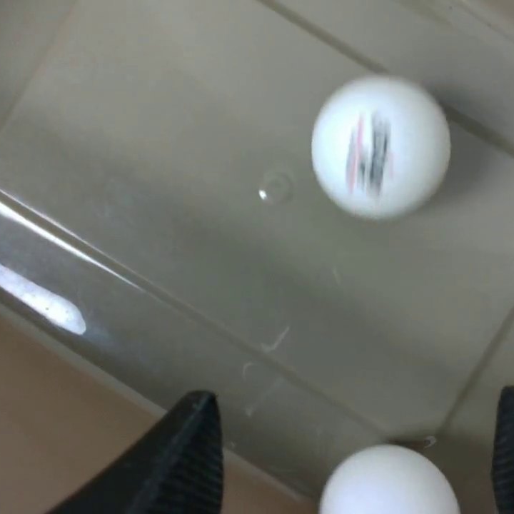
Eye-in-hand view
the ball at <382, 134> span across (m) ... 0.037
